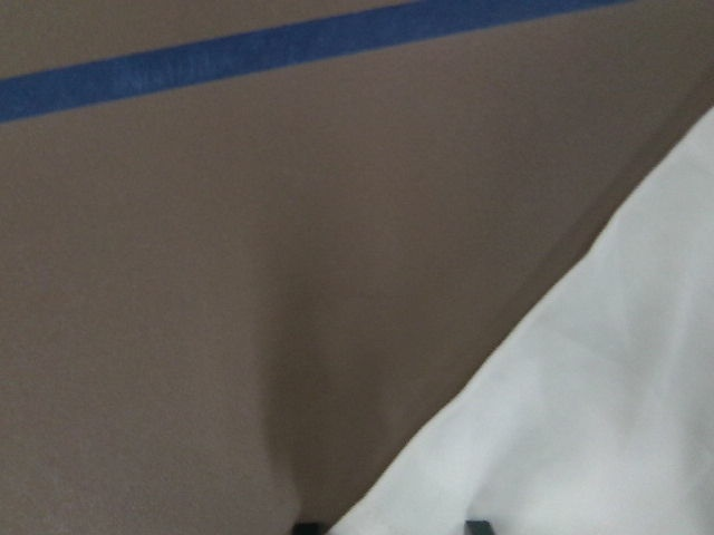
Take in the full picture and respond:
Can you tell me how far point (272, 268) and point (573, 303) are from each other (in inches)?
3.39

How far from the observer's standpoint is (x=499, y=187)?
0.144 m

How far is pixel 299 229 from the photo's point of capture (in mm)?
138

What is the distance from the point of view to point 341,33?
0.133m

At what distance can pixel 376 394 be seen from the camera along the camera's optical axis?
0.479 ft

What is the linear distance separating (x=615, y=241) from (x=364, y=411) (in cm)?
8.6

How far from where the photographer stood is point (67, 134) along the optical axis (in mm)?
128

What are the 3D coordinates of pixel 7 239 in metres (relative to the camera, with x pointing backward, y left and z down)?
(-0.129, 0.087, -0.008)

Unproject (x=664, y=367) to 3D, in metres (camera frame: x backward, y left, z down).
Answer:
(-0.156, -0.092, 0.029)

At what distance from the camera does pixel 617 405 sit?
0.155 metres

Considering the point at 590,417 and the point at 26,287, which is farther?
the point at 590,417

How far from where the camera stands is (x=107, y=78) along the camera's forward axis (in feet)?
0.418

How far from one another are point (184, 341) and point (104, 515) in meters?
0.053

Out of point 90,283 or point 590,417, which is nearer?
point 90,283

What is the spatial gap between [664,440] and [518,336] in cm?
5.9

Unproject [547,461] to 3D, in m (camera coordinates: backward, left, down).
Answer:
(-0.155, -0.056, 0.057)

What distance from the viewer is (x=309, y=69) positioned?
0.438 feet

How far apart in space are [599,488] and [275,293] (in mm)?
115

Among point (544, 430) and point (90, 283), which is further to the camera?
point (544, 430)

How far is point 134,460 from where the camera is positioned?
0.140m

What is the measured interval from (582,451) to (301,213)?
10.9 centimetres
